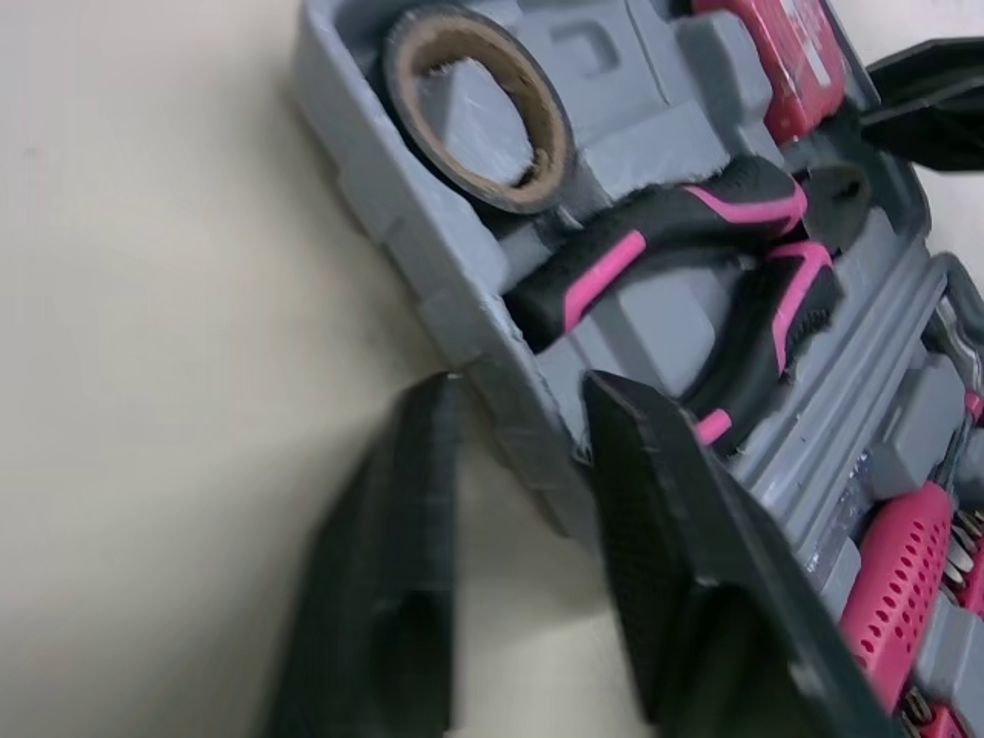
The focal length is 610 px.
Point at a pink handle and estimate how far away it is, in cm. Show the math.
Position in the image: (903, 549)
Edges: (855, 582), (932, 603)
Apparent size = √((932 − 855)² + (603 − 582)²) = 80 px
True size ≈ 2.0 cm
Distance from the camera = focal length × true size / apparent size = 610 × 2.0 / 80 = 15.2 cm
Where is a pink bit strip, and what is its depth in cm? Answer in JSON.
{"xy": [815, 254], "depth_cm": 15.8}
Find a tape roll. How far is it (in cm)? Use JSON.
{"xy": [435, 37], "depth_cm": 10.9}
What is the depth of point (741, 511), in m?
0.06
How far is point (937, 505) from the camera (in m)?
0.16
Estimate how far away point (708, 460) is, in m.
0.07
